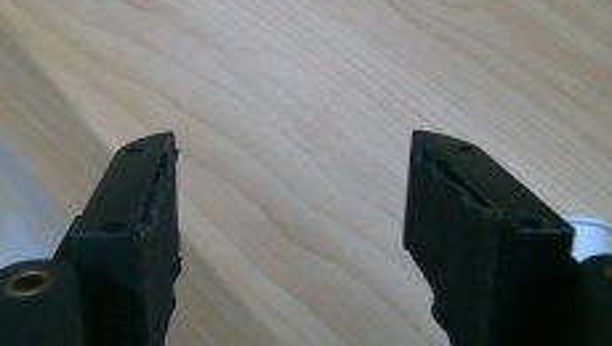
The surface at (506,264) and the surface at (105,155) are 17.5 cm apart.
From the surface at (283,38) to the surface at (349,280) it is 10.3 cm.
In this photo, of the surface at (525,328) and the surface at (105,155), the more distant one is the surface at (105,155).
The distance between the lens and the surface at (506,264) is 7.5 cm.
